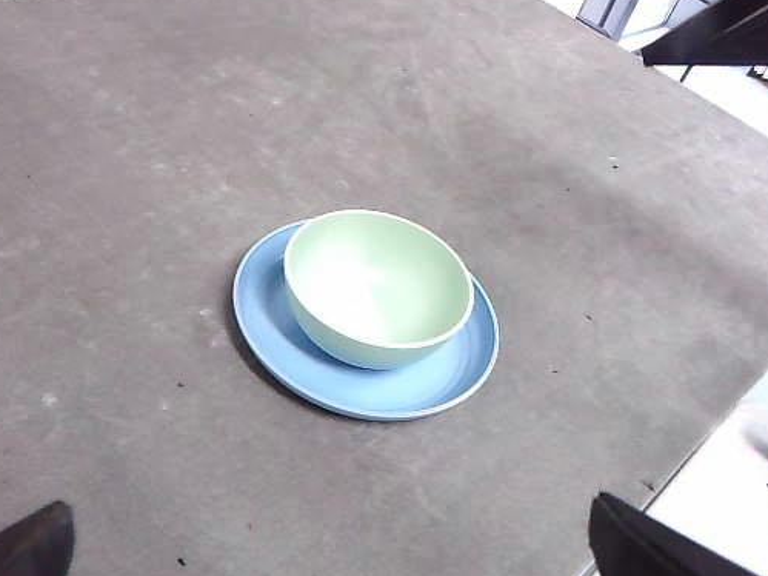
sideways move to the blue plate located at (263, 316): Left by 53 mm
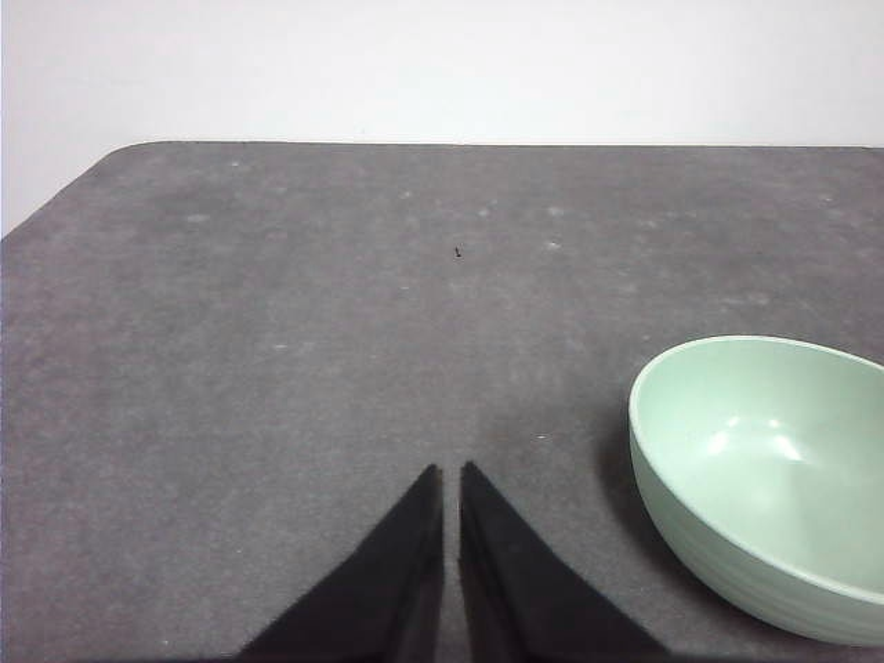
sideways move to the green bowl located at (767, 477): Right by 141 mm
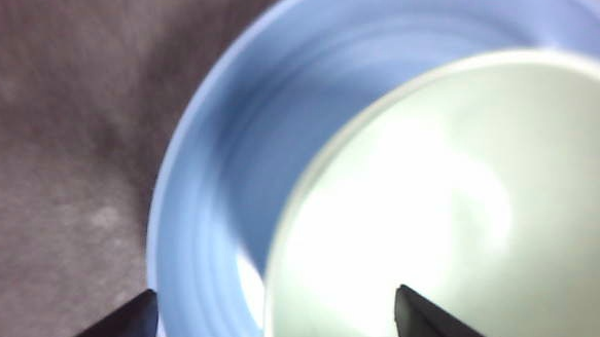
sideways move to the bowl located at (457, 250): Right by 73 mm
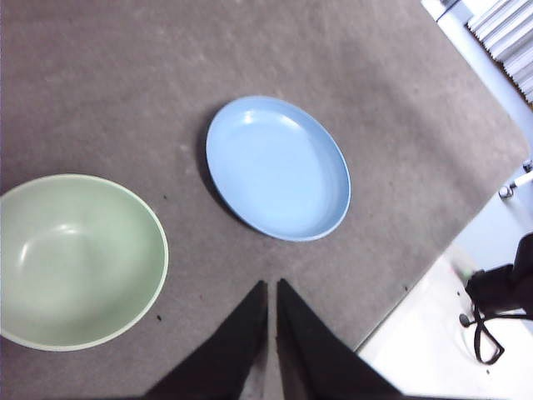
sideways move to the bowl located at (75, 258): Left by 177 mm
